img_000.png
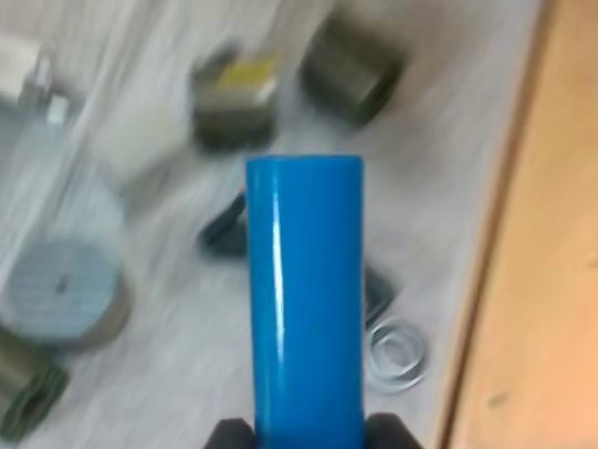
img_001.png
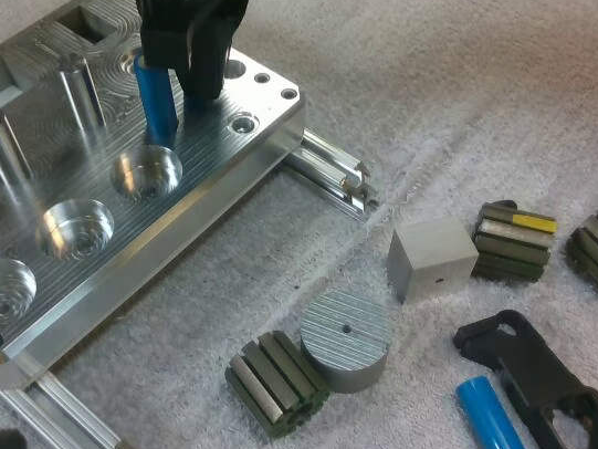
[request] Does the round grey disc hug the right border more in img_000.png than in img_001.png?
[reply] no
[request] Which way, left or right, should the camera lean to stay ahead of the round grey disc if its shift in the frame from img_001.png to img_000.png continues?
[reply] left
